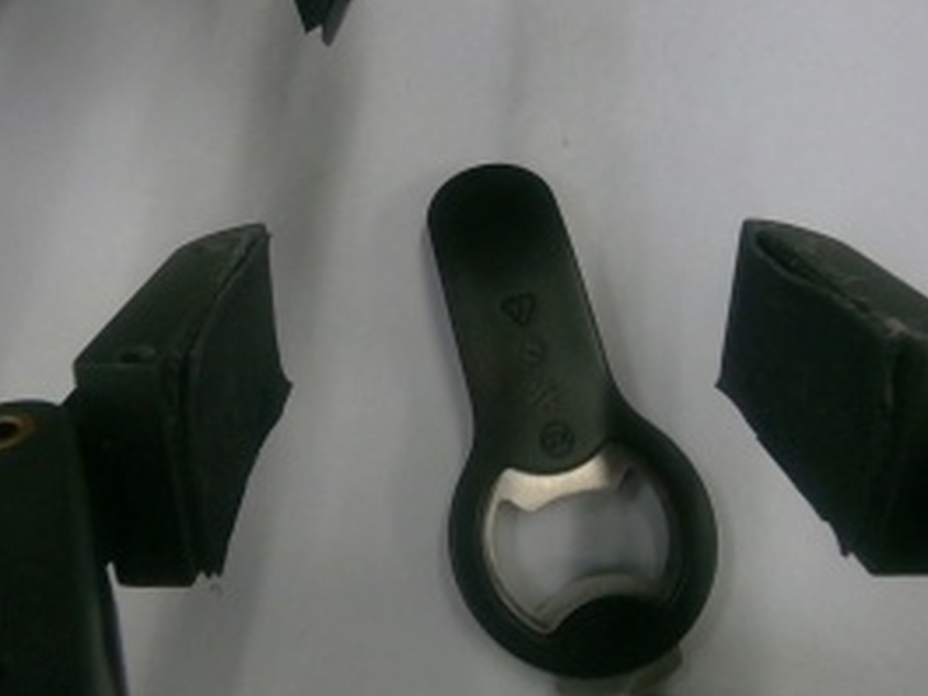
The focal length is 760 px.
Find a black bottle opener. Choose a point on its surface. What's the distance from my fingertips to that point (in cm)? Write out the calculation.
Where the fingertips would meet: at (507, 337), depth ≈ 11.2 cm
Black bottle opener: at (565, 438), depth ≈ 13.6 cm
Ahead = object depth − fingertip depth = 13.6 − 11.2 = 2.4 cm
Right of the fingertips ≈ 1.2 cm
Down from the fingertips ≈ 2.0 cm
Total distance = √(ahead² + right² + down²) = √(2.4² + 1.2² + 2.0²) = 3.3 cm
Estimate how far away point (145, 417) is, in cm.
7.0
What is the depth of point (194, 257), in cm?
9.1
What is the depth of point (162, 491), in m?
0.072
